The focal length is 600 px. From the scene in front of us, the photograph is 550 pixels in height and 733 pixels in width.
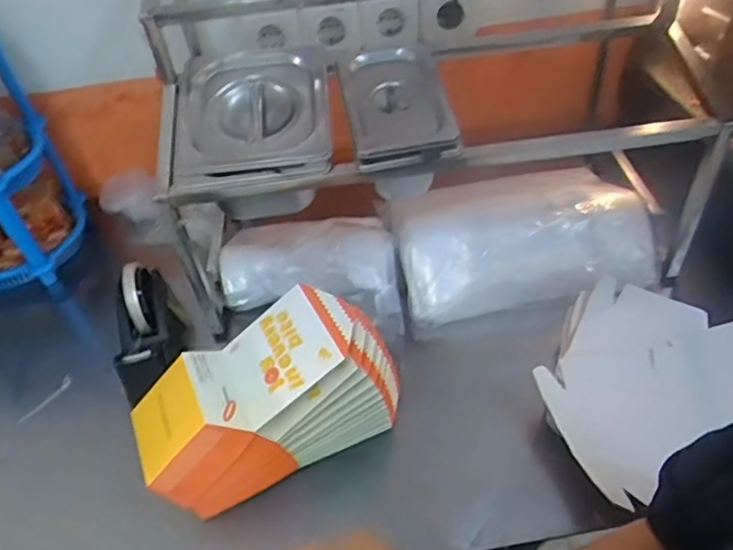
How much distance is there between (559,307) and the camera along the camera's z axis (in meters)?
0.730

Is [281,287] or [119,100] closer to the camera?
[281,287]

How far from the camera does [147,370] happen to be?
66.3 centimetres

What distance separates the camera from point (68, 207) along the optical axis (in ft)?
3.024

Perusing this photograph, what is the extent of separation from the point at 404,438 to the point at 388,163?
307 millimetres

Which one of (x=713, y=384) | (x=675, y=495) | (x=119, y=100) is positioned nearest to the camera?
(x=675, y=495)

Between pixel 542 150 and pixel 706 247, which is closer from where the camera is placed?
pixel 542 150

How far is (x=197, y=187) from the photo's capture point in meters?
0.601

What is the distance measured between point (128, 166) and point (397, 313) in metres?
0.514

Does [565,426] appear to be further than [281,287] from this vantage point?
No

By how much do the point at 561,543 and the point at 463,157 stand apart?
381 mm

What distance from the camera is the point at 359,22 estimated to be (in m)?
0.778

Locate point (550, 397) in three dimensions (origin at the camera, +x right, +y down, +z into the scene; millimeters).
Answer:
(185, 123, 602)

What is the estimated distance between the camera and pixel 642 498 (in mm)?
529

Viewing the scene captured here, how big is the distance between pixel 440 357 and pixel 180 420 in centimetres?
31.7

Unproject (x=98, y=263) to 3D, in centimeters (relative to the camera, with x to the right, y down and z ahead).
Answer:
(-41.3, -1.7, 92.3)

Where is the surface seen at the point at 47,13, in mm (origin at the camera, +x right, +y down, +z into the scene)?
(-424, -348, 796)

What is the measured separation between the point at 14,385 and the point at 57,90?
1.358 ft

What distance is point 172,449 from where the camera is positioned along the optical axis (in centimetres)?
54.0

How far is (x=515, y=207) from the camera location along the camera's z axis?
0.748 metres

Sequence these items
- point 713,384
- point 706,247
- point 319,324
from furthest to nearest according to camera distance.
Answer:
point 706,247 > point 713,384 > point 319,324

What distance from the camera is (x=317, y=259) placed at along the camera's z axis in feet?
2.437

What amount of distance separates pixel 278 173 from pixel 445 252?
0.239m
